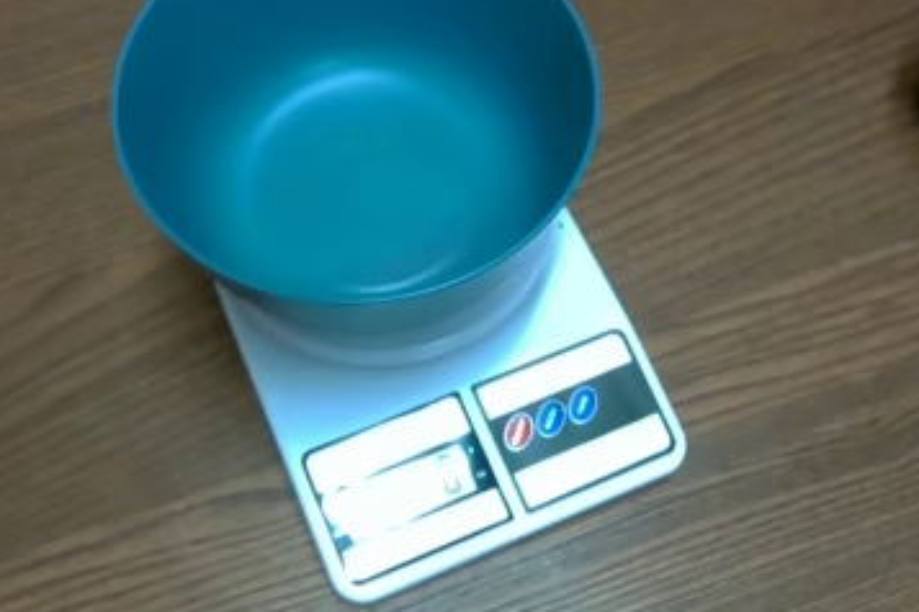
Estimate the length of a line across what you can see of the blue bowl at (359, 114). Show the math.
Physical span ≈ 16.1 cm
Edge pixels: (117, 133), (595, 133)
Span in pixels = 595 - 117 = 478 px
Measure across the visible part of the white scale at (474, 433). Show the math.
Physical span ≈ 15.1 cm
Edge pixels: (281, 450), (628, 318)
Span in pixels = sqrt((628 - 281)^2 + (450 - 318)^2) = 371 px
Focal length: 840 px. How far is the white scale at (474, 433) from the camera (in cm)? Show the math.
Distance = focal length * physical span / span in pixels = 840 * 15.1 / 371 = 34.2 cm
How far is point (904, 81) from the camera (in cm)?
41.9
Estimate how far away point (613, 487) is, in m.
0.33
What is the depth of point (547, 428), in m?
0.33
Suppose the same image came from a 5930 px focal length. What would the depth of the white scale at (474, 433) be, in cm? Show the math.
Distance = focal length * physical span / span in pixels = 5930 * 15.1 / 371 = 241.4 cm
